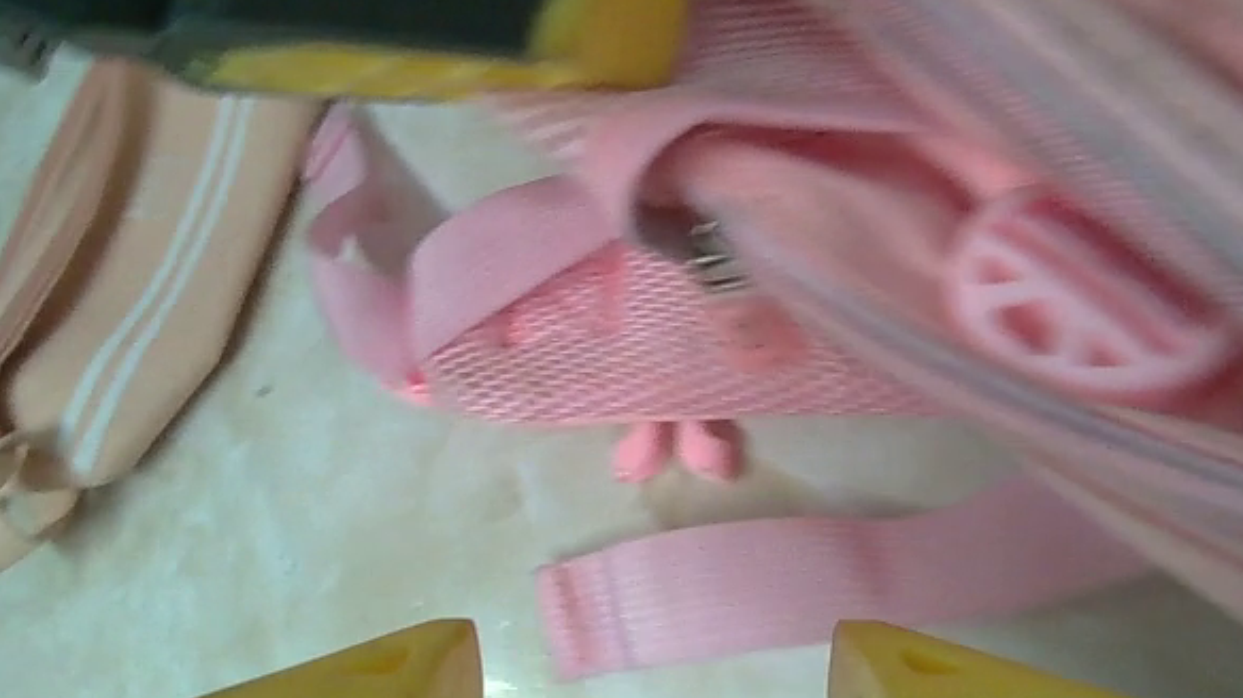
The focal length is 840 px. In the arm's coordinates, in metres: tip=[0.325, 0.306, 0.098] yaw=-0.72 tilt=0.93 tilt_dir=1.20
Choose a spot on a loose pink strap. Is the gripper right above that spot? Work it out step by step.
Loose pink strap: pixel (824, 573)
Where the gripper would land: (835, 682)
Gap right in the image ~ 0.000 m
Gap up in the image ~ 0.021 m
Image right, in the arm's axes = (cos(yaw), sin(yaw)) = (cos(-0.72), sin(-0.72)) = (0.752, -0.659)
Image up, in the arm's axes = (-sin(yaw), cos(yaw)) = (0.659, 0.752)
Move = gap right * image right + gap up * image up = 0.000 * (0.752, -0.659) + 0.021 * (0.659, 0.752) = (0.014, 0.016) m
New position = tip + move = (0.325, 0.306) + (0.014, 0.016) = (0.339, 0.322) m
Length of the move = sqrt(0.014**2 + 0.016**2) = 0.021 m
Lined up (within 0.02 m)? 0.021 >= 0.02, so no
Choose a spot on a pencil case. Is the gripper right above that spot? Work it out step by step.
Pencil case: pixel (122, 339)
Where the gripper would land: (835, 682)
Gap right in the image ~ -0.218 m
Gap up in the image ~ 0.105 m
Image right, in the arm's axes = (cos(yaw), sin(yaw)) = (cos(-0.72), sin(-0.72)) = (0.752, -0.659)
Image up, in the arm's axes = (-sin(yaw), cos(yaw)) = (0.659, 0.752)
Move = gap right * image right + gap up * image up = -0.218 * (0.752, -0.659) + 0.105 * (0.659, 0.752) = (-0.095, 0.223) m
New position = tip + move = (0.325, 0.306) + (-0.095, 0.223) = (0.230, 0.529) m
Length of the move = sqrt((-0.095)**2 + 0.223**2) = 0.242 m
Lined up (within 0.02 m)? 0.242 >= 0.02, so no
